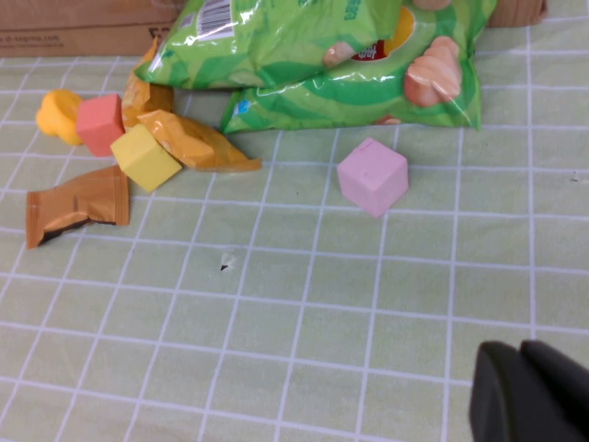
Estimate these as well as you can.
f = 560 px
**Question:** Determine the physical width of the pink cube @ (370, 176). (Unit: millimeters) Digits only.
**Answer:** 48

